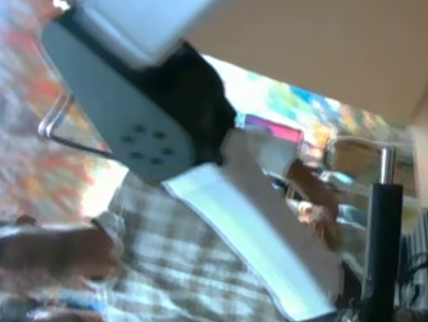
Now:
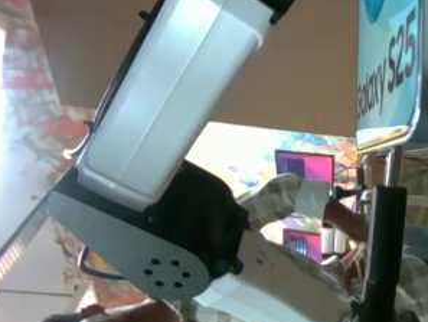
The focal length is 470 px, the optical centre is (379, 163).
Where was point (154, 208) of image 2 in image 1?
[151, 73]
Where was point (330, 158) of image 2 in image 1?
[298, 133]
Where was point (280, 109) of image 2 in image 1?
[271, 54]
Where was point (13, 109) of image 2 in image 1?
out of view
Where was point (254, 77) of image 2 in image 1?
[252, 14]
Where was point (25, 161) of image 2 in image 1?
out of view
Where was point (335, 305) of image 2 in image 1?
[302, 233]
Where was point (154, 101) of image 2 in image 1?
out of view
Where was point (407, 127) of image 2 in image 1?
moved
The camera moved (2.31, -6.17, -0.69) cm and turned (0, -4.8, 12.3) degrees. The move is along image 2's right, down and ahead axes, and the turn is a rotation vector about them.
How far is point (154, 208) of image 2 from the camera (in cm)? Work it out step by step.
Match in image 1: (151, 73)
Lens distortion: small
With the camera's turn undone = (151, 73) rotated by (0, 4.8, -12.3) degrees = (184, 121)
Shift in y = 121 − 208 = -87 px
Pixels from centre = 121 − 163 = -42 px
Depth = (focal length × move down − pixels from centre × move ahead) ÷ shift = (470 × (-6.17) − (-42) × (-0.69)) ÷ (-87) = (-2899.9 − 28.98) ÷ (-87) = -2928.88 ÷ (-87) = 33.7 cm
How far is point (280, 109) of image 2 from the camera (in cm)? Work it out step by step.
Match in image 1: (271, 54)
Lens distortion: small
With the camera's turn undone = (271, 54) rotated by (0, 4.8, -12.3) degrees = (291, 77)
Shift in y = 77 − 109 = -32 px
Pixels from centre = 77 − 163 = -86 px
Depth = (focal length × move down − pixels from centre × move ahead) ÷ shift = (470 × (-6.17) − (-86) × (-0.69)) ÷ (-32) = (-2899.9 − 59.34) ÷ (-32) = -2959.24 ÷ (-32) = 92.5 cm
